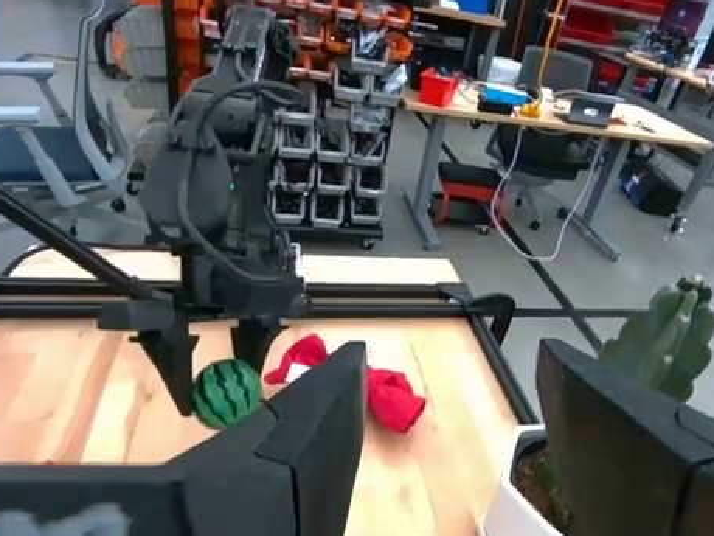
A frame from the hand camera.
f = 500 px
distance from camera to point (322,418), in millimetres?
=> 70 millimetres.
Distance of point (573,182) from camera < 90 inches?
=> Nope.
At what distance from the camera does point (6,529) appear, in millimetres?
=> 38 millimetres.
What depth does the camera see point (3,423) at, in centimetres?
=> 59.4 centimetres.
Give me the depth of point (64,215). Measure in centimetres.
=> 219.6 centimetres.
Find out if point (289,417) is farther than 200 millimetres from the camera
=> Nope.
